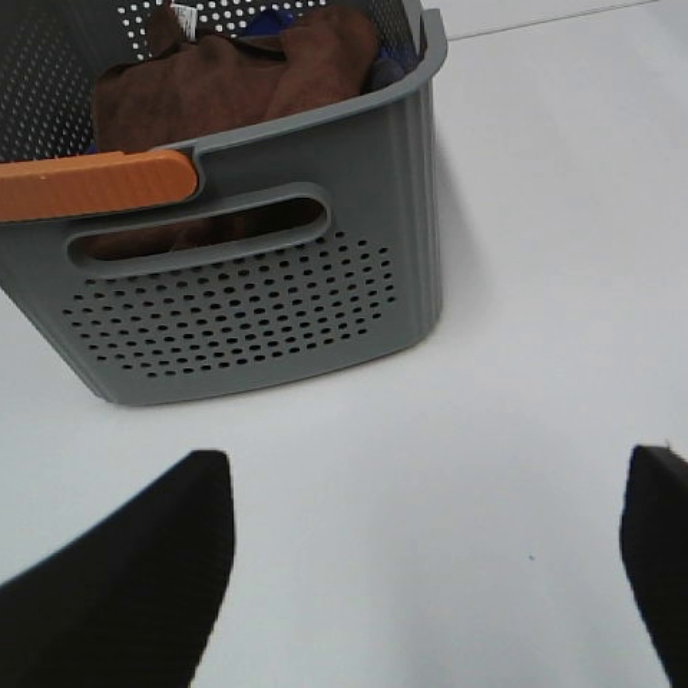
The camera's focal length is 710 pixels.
Which one's nearer to the gripper jaws — the towel located at (228, 86) or the orange handle located at (85, 184)? Format: JSON
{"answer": "orange handle"}
lateral offset of the grey basket located at (257, 301) from the gripper fingers? Report lengths in inches. Format: JSON Positive means right.
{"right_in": -3.4}
The grey basket located at (257, 301) — how far ahead of the fingertips along the approach axis? Report lengths in inches. Format: JSON
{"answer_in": 10.1}
